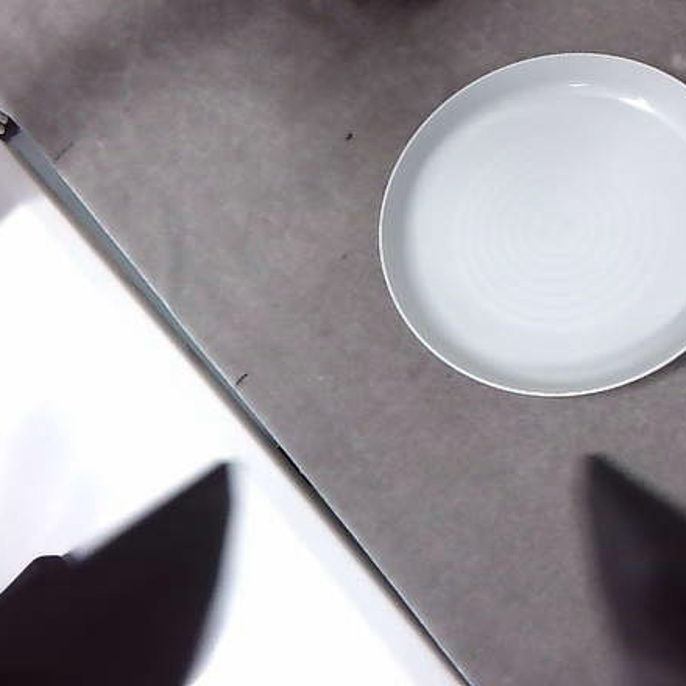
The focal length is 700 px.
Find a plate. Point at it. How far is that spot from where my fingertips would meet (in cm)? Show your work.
Where the fingertips would meet: at (412, 478), depth: about 12.3 cm
Plate: at (569, 206), depth: about 37.2 cm
Ahead = object depth - fingertip depth = 37.2 - 12.3 = 24.9 cm
Right of the fingertips: about 8.5 cm
Down from the fingertips: about -8.4 cm
Distance = sqrt(ahead^2 + right^2 + down^2) = sqrt(24.9^2 + 8.5^2 + (-8.4)^2) = 27.6 cm
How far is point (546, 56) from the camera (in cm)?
38.3
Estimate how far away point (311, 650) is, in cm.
35.1
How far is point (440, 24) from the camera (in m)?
0.430
